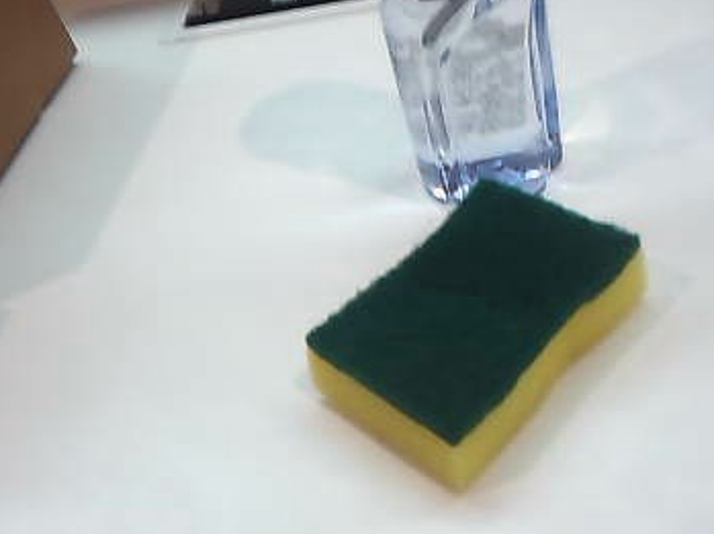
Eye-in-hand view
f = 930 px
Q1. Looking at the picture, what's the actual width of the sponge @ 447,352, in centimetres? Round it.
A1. I'd say 7 centimetres.

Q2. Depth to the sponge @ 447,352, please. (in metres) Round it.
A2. Somewhere near 0.30 metres.

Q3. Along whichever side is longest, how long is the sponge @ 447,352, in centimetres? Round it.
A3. I'd put the sponge @ 447,352 at 11 centimetres.

